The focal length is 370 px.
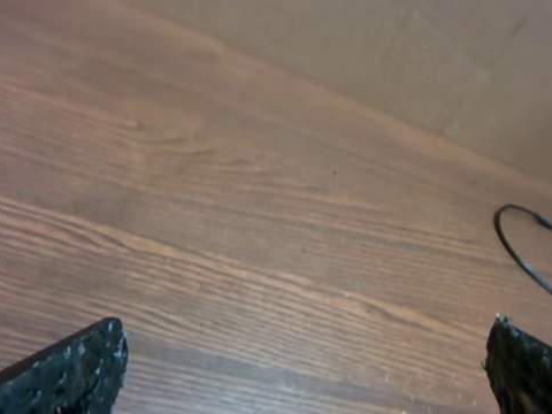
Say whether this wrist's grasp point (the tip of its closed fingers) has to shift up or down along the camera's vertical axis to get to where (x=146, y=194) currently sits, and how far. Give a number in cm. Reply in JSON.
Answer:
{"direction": "up", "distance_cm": 4.3}

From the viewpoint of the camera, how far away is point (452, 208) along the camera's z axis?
439mm

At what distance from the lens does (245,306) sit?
0.814ft

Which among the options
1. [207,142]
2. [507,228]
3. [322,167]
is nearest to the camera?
[207,142]

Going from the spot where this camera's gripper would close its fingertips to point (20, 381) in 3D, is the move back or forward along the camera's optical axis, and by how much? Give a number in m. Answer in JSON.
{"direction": "back", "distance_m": 0.028}

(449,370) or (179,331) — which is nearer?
(179,331)

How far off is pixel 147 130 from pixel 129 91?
0.06 meters

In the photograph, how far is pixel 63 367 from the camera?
0.08 m

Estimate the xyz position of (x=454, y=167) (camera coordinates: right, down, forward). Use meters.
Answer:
(0.265, -0.059, 0.530)

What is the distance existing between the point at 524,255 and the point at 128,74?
0.49 meters

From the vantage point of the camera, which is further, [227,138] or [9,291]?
[227,138]

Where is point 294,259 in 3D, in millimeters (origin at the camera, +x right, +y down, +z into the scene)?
(15, 41, 293)

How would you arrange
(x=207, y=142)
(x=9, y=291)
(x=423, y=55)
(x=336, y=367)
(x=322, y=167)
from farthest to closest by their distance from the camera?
(x=423, y=55), (x=322, y=167), (x=207, y=142), (x=336, y=367), (x=9, y=291)

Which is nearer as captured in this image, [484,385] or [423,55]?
[484,385]

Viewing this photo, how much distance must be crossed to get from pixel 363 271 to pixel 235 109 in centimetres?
23.1

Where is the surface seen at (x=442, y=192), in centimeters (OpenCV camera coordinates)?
(21.2, -1.8, 45.8)

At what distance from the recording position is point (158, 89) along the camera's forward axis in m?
0.40

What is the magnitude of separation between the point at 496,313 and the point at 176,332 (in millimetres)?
285

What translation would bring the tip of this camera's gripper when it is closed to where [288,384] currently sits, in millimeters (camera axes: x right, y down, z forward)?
(-1, 71, 125)

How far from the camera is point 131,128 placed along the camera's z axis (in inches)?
13.25

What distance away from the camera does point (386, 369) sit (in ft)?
0.81

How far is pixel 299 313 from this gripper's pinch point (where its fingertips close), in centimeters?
16.8

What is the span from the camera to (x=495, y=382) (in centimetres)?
8.7

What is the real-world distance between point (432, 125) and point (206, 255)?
473 millimetres

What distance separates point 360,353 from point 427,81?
1.468 ft

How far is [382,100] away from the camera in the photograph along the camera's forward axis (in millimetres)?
570

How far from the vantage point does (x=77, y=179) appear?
0.28 meters
